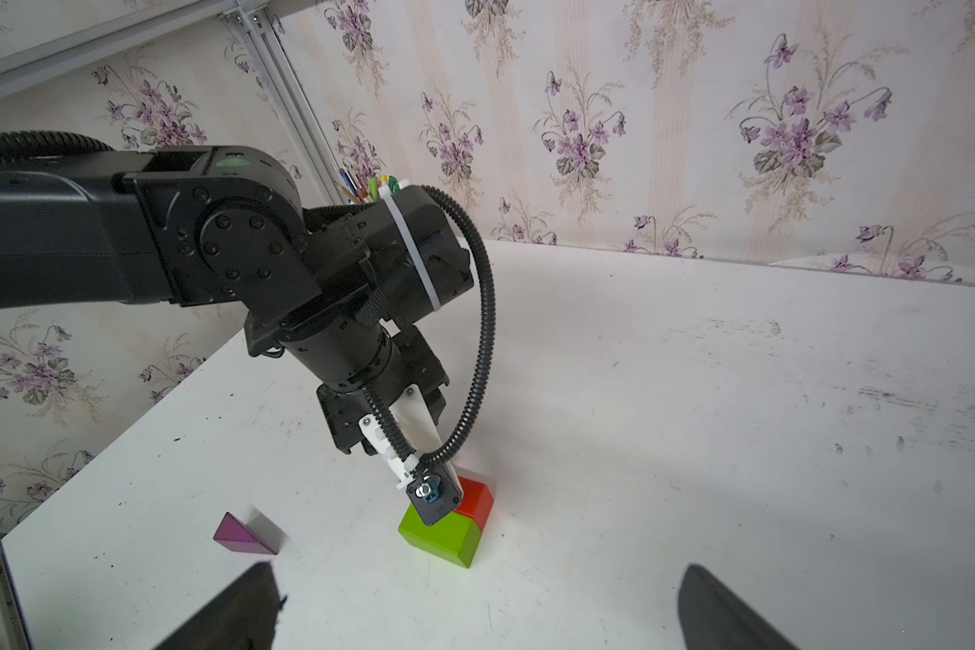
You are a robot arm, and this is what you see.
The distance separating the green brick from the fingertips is 24.7cm.
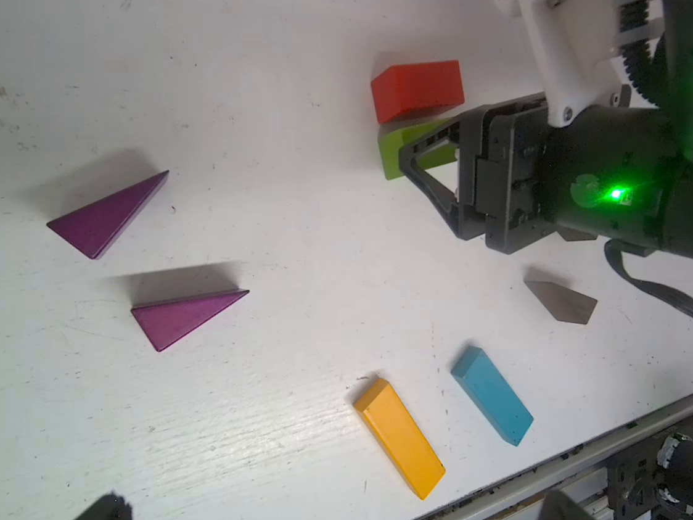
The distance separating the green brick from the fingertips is 22.5cm.
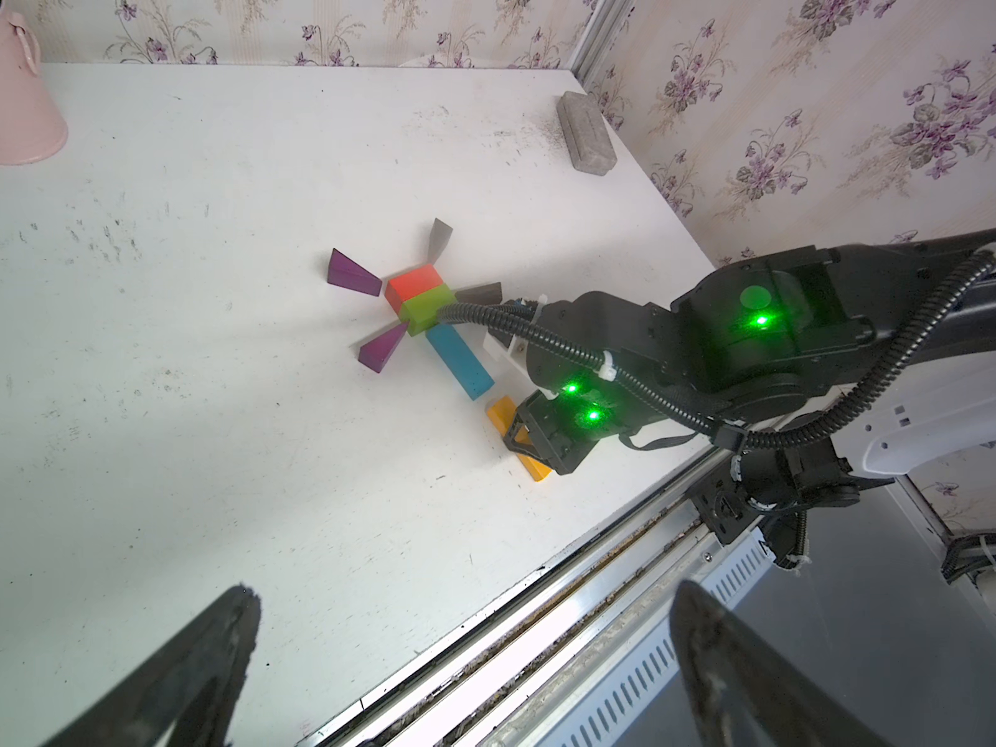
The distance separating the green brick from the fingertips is 38.6cm.
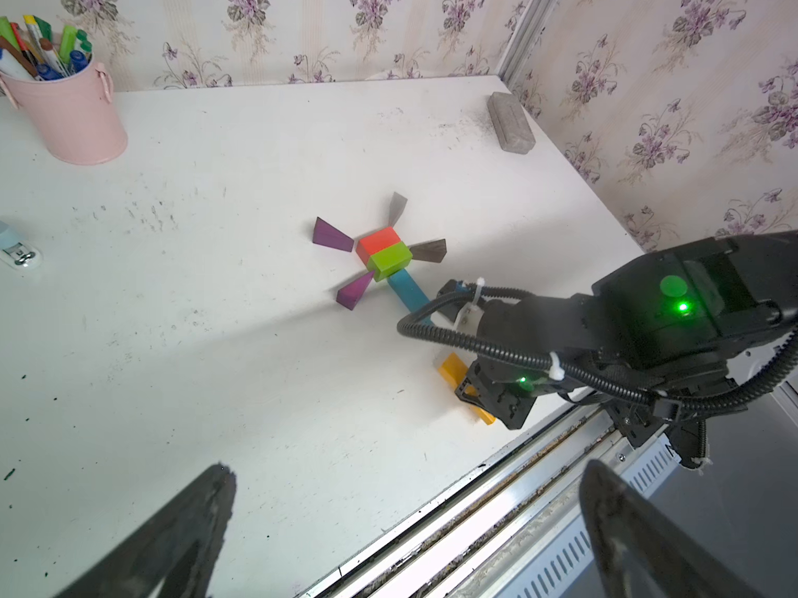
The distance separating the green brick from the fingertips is 42.9cm.
